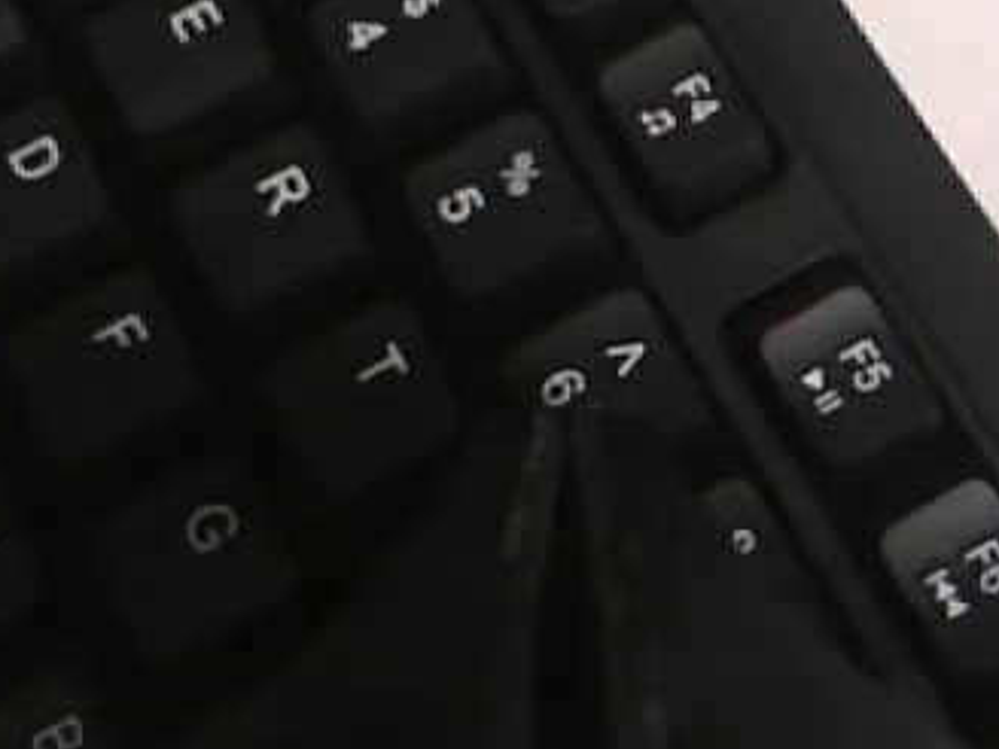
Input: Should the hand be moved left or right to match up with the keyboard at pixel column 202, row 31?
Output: Left
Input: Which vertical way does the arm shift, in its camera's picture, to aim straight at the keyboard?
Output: Up
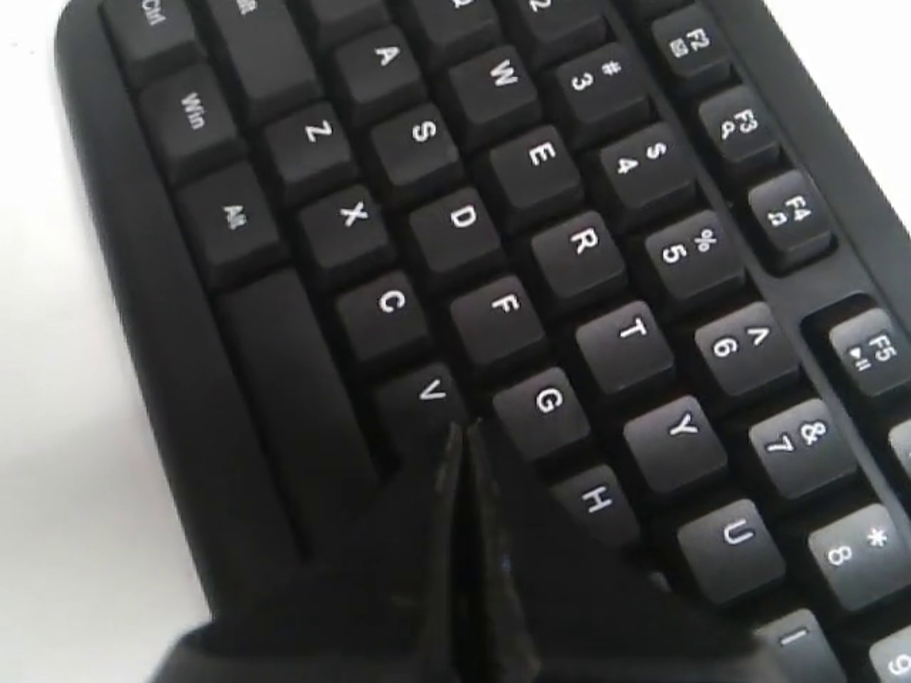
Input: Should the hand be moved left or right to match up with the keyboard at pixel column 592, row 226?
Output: Right
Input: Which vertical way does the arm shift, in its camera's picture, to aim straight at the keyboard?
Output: Up
